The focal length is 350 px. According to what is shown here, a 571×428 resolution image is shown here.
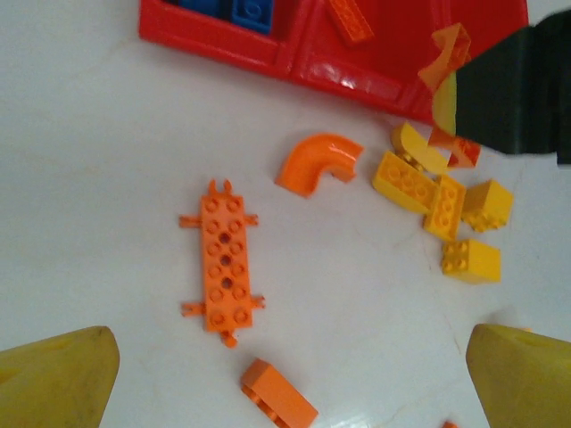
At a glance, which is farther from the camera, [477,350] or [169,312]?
[169,312]

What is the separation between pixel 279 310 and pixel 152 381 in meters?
0.100

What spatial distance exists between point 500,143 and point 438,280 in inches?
7.42

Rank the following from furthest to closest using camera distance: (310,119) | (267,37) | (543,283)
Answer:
(543,283) → (310,119) → (267,37)

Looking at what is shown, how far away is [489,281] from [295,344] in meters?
0.191

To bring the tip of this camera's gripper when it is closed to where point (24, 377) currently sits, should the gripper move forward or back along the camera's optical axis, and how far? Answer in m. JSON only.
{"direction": "back", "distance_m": 0.027}

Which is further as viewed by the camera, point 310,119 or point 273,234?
point 310,119

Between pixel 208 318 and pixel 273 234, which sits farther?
pixel 273 234

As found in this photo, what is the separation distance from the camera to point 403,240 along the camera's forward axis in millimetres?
331

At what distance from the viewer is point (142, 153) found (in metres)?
0.265

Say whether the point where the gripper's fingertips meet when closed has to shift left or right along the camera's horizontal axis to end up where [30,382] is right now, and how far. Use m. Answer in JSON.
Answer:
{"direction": "left", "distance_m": 0.049}

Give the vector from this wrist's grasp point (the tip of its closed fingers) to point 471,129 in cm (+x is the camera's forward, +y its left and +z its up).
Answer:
(9.6, -10.0, 8.1)

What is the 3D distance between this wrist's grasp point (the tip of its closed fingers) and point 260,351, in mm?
180

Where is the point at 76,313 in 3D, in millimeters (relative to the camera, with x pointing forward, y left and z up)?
(224, 135, -65)

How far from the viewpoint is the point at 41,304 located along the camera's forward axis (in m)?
0.219

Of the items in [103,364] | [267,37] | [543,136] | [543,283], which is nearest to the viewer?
[103,364]

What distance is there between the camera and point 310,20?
0.888 feet

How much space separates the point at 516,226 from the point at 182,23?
39.3cm

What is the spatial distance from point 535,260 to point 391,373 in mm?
229

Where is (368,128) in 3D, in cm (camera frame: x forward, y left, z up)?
(35.0, -8.3, 8.5)

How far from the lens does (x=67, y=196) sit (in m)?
0.239

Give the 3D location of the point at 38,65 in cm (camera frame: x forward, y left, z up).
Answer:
(25.5, 18.1, 10.9)

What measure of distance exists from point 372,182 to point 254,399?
0.695 feet

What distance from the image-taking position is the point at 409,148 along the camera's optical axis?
325mm

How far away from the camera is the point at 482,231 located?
0.359 m

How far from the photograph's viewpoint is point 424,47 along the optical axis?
0.309 m

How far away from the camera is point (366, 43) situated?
1.223ft
